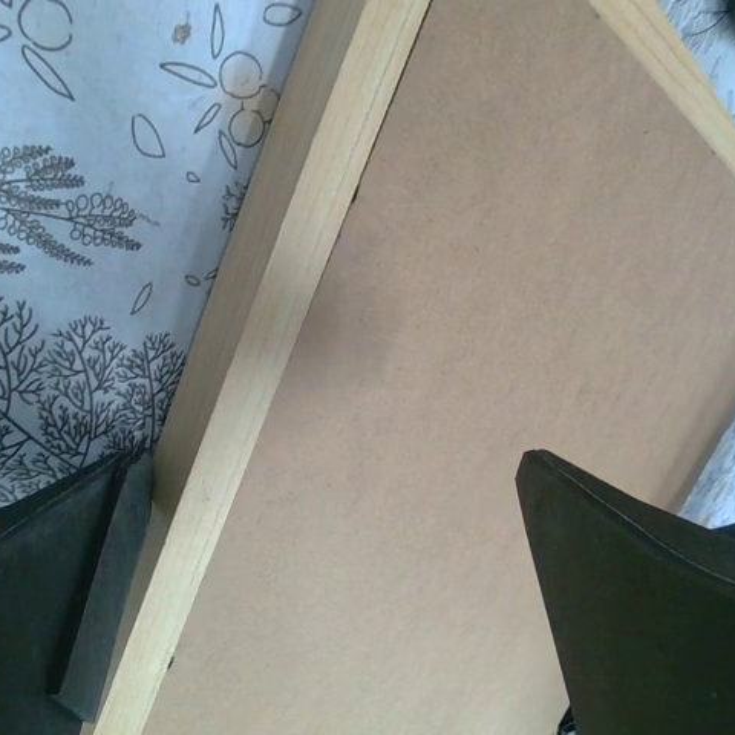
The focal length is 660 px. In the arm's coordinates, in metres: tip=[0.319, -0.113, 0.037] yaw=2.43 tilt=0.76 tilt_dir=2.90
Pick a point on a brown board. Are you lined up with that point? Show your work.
Brown board: pixel (564, 282)
Going straight down, the gripper lands at: (276, 415)
Error right in the picture ≈ 0.119 m
Error up in the picture ≈ 0.003 m
Picture right, in the arm's axes = (cos(yaw), sin(yaw)) = (cos(2.43), sin(2.43)) = (-0.757, 0.653)
Picture up, in the arm's axes = (-sin(yaw), cos(yaw)) = (-0.653, -0.757)
Move = error right × picture right + error up × picture up = 0.119 × (-0.757, 0.653) + 0.003 × (-0.653, -0.757) = (-0.092, 0.075) m
New position = tip + move = (0.319, -0.113) + (-0.092, 0.075) = (0.227, -0.038) m
Distance to move = √((-0.092)² + 0.075²) = 0.119 m
Lined up (within 0.02 m)? 0.119 ≥ 0.02, so no
